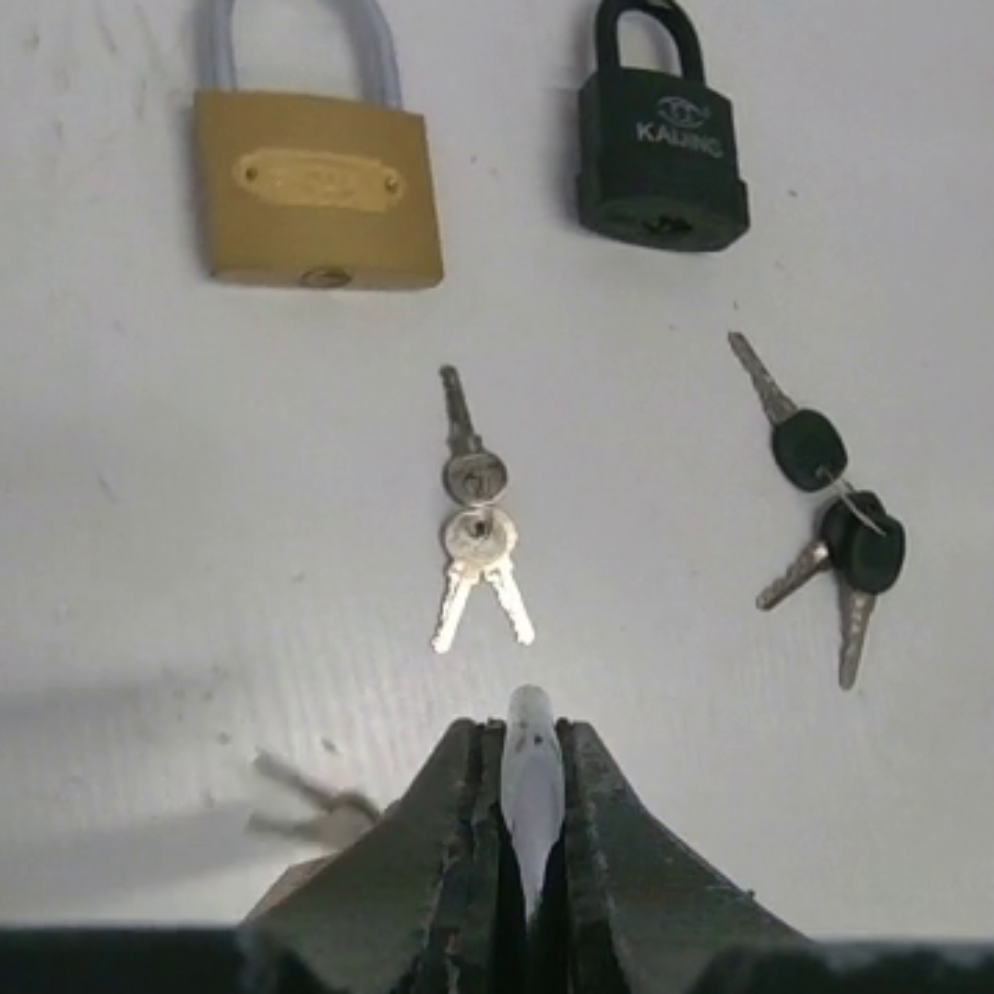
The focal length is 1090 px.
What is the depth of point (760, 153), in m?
0.394
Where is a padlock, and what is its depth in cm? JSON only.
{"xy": [314, 181], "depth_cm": 30.0}
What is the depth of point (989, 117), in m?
0.453
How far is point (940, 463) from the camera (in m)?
0.418
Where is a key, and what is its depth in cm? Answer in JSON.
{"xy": [812, 458], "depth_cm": 38.2}
